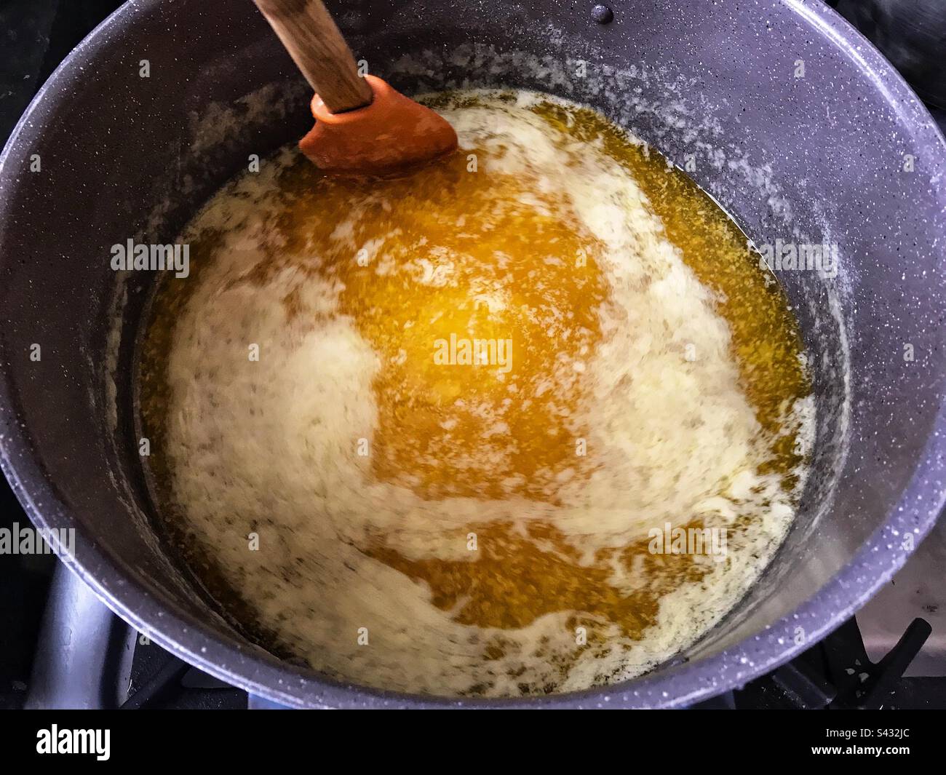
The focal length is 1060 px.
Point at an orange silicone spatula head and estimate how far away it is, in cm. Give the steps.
Pixel: (377, 134)
Opposite edges: (299, 144), (452, 129)
Size in pixels = √((452 − 299)² + (144 − 129)²) = 154 px
Physical size ≈ 5.5 cm
Depth = focal length × physical size ÷ size in pixels = 1060 × 5.5 ÷ 154 = 37.9 cm
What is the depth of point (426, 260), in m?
0.378
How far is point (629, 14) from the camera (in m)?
0.379
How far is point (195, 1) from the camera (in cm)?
35.0
